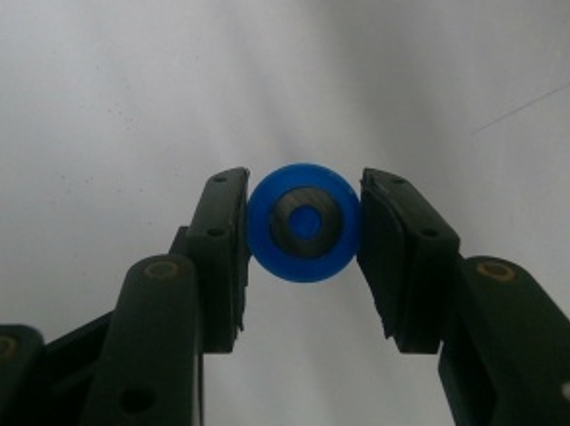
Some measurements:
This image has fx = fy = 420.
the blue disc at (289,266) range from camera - 9 centimeters
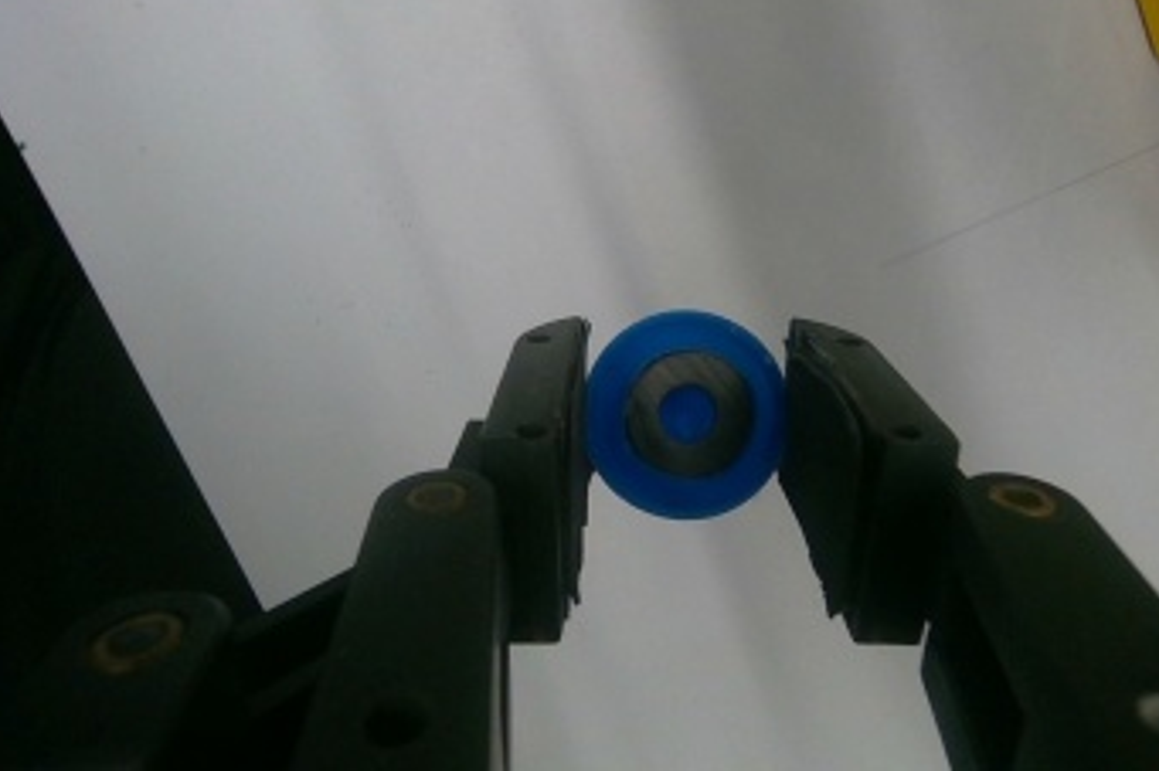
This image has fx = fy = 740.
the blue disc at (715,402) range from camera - 9 centimeters
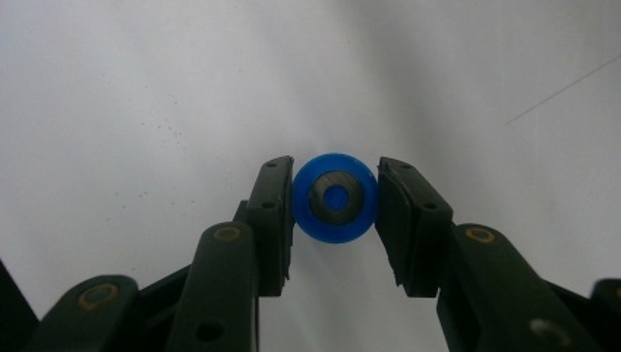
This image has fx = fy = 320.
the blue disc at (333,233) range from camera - 9 centimeters
